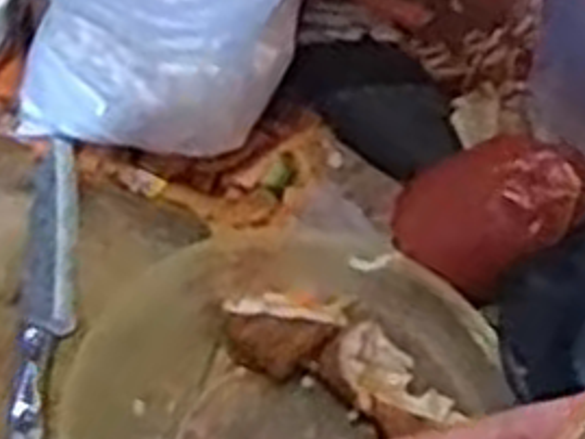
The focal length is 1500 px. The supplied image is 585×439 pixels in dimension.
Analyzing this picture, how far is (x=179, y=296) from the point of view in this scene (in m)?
0.728

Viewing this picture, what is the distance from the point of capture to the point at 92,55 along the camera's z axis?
0.739 metres

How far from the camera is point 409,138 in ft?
2.544

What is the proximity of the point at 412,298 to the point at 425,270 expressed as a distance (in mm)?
17

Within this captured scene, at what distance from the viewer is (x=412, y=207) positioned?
2.464 ft

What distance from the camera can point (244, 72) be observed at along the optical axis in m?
0.719

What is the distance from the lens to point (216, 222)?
2.509 ft

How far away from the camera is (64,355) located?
2.345 feet

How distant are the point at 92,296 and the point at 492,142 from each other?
0.213m

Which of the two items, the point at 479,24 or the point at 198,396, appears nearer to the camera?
the point at 198,396

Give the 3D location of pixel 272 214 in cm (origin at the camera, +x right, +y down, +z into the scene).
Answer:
(-1.0, -0.3, 76.2)

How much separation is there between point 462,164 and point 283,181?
3.59 inches

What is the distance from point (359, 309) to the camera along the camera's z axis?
0.734 metres

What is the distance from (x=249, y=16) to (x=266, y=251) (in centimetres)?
13.7

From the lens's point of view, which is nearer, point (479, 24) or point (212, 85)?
point (212, 85)

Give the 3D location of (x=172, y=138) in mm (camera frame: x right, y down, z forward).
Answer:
(-60, -41, 753)

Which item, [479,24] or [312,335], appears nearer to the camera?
[312,335]

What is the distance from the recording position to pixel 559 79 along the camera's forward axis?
0.721 metres

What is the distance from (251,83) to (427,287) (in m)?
0.134

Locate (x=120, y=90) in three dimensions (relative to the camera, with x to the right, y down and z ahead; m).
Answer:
(-0.085, -0.064, 0.743)

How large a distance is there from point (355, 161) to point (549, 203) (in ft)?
0.413
